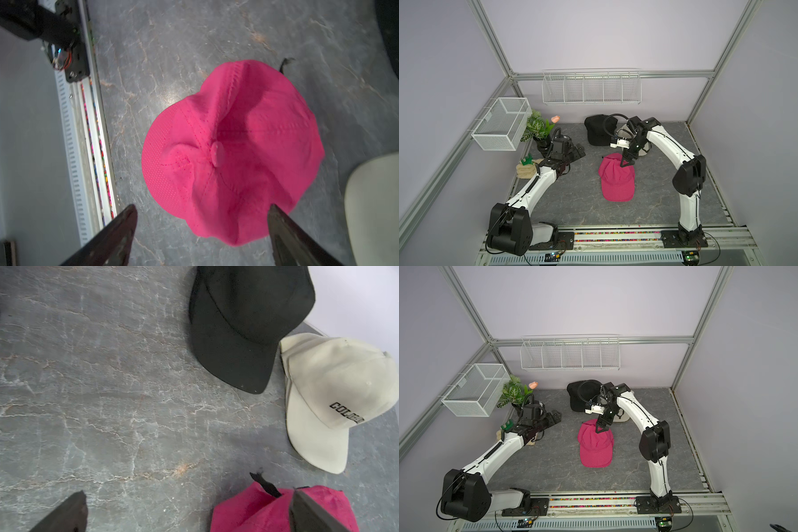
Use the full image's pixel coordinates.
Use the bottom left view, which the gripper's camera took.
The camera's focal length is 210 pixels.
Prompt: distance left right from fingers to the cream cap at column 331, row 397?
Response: Around 10.1 in to the right.

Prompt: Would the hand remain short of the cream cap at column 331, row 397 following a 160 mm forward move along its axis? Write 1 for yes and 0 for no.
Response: 1

